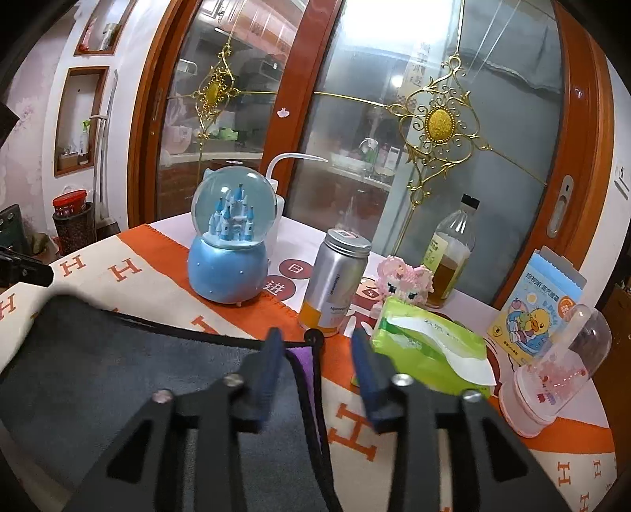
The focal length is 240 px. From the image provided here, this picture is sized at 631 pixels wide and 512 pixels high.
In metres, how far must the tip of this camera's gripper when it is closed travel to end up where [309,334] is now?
0.131

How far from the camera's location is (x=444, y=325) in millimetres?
225

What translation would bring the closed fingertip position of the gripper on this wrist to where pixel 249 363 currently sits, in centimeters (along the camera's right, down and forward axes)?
(-2.8, 0.0, -4.2)

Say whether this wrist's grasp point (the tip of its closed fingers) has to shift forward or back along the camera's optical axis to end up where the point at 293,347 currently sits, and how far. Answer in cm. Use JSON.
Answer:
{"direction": "forward", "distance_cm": 9.8}

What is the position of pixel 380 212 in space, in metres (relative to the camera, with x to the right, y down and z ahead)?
(0.156, -0.143, 0.564)

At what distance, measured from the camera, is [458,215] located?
0.338 meters

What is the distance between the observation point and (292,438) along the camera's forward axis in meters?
0.147

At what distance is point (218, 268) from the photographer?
24.3 cm

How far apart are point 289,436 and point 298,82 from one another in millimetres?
662

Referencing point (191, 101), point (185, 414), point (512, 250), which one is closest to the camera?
point (185, 414)

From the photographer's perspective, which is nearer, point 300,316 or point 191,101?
point 300,316

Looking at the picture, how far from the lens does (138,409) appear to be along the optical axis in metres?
0.124

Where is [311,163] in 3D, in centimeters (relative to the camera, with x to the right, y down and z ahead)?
(-1.2, -27.3, 57.2)

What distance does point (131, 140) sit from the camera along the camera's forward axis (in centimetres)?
73.7

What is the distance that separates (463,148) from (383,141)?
186 mm

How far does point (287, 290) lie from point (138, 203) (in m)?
1.050

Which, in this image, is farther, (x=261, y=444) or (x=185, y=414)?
(x=261, y=444)

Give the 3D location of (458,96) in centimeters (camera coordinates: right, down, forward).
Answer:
(31.1, -38.3, 35.6)

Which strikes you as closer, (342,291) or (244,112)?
(342,291)

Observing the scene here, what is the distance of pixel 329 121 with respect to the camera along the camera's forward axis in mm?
507

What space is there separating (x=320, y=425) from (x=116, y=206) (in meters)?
1.455

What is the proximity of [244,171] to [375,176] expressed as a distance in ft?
1.242

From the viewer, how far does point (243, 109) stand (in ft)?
1.945

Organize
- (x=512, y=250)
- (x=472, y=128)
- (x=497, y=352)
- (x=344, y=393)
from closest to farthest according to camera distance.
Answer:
(x=344, y=393), (x=497, y=352), (x=472, y=128), (x=512, y=250)

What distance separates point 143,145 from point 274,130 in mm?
743

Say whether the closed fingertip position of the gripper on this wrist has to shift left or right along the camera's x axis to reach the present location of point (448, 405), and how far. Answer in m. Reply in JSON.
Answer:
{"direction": "right", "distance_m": 0.045}

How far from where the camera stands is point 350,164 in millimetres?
539
